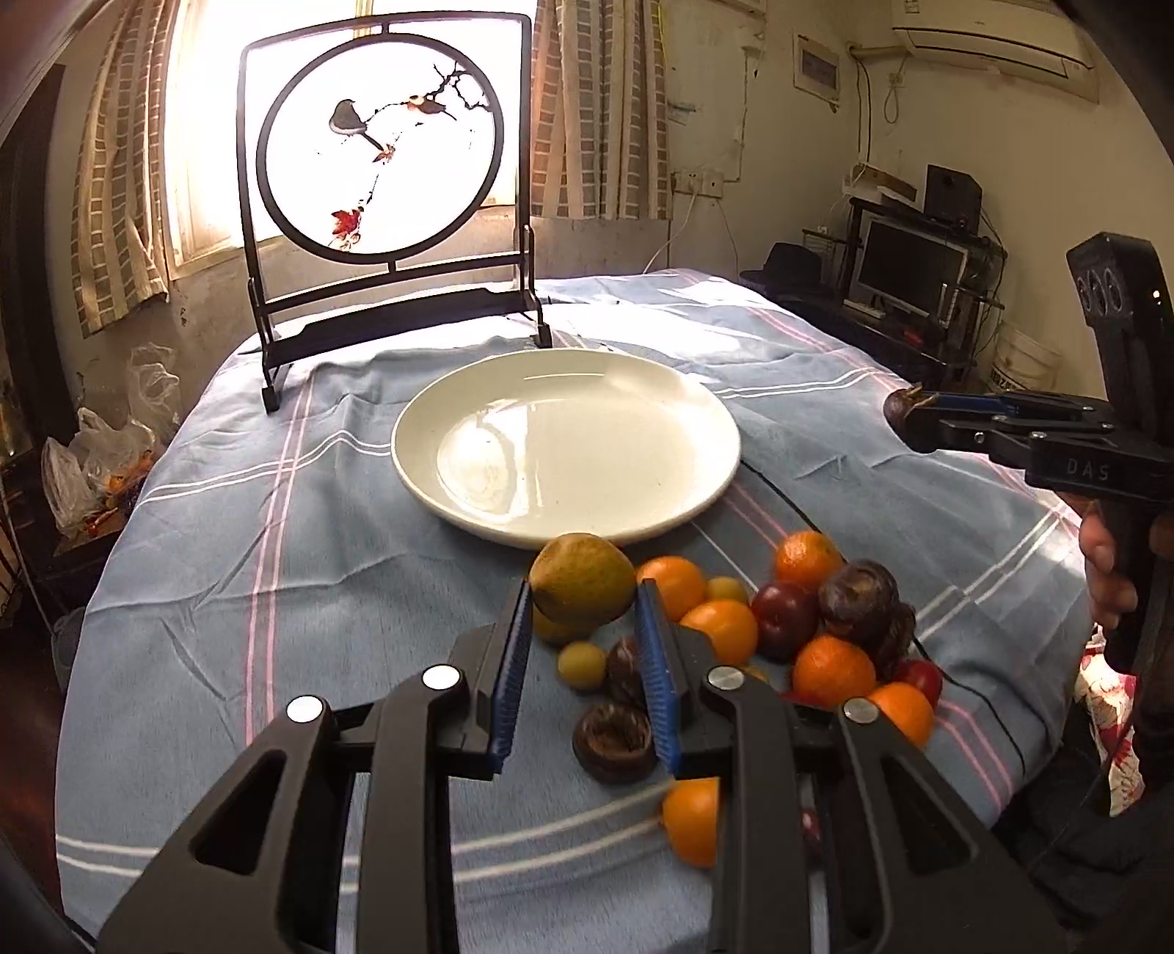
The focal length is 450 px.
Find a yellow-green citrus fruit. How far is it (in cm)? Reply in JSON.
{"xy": [582, 579], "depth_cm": 11.3}
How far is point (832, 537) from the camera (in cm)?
27.2
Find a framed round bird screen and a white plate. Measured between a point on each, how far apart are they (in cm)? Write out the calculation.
Framed round bird screen: pixel (381, 154), depth ≈ 37.7 cm
White plate: pixel (513, 506), depth ≈ 29.1 cm
Difference in the image plane ≈ 43.1 cm
Depth difference = 37.7 − 29.1 = 8.6 cm
Distance = √(difference in the image plane² + depth difference²) = √(43.1² + 8.6²) = 43.9 cm
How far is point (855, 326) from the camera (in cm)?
102.9
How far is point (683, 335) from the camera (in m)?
0.582
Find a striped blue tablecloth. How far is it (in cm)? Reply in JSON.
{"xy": [220, 587], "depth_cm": 22.1}
